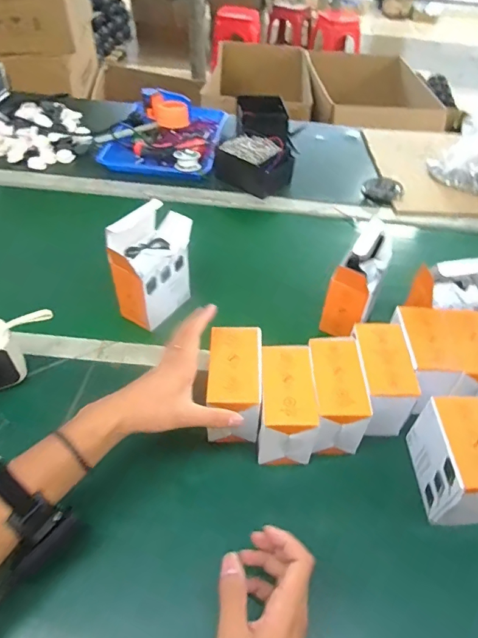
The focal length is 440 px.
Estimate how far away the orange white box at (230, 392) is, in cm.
56.8
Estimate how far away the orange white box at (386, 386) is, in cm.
58.6
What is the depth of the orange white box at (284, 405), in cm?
55.0
